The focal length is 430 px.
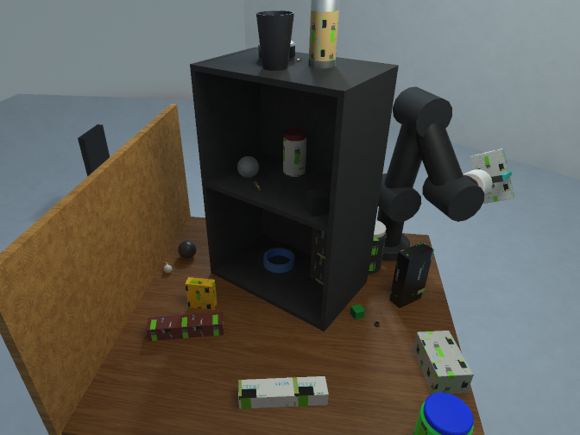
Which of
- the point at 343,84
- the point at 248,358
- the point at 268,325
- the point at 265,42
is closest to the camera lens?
the point at 343,84

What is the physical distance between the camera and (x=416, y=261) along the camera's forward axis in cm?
110.0

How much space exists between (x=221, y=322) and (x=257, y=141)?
0.52m

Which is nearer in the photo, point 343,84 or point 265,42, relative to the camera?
point 343,84

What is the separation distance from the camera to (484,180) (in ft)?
4.07

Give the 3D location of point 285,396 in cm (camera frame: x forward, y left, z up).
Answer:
(88.6, 1.1, -37.0)

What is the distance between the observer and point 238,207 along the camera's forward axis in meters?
1.26

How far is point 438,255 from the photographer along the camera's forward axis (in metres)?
2.81

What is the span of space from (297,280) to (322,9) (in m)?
0.70

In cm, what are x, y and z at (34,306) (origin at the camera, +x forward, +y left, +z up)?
(72.6, 45.0, -15.8)

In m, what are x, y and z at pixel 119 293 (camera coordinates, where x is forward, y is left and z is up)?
(1.041, 0.425, -0.188)

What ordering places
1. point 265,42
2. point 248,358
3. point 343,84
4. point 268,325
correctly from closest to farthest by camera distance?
point 343,84
point 265,42
point 248,358
point 268,325

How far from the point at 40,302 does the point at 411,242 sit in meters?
1.09

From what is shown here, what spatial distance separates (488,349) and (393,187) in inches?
52.97

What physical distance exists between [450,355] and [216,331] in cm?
54.0

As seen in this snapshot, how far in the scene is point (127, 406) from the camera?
0.89m

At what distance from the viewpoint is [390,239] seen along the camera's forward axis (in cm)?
133.0

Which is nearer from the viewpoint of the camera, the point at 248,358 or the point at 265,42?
the point at 265,42

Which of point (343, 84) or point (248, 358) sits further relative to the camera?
point (248, 358)

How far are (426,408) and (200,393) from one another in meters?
0.46

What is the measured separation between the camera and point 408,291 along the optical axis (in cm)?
115.0

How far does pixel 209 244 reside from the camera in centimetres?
121.4

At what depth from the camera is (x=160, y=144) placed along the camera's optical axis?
122.5 cm
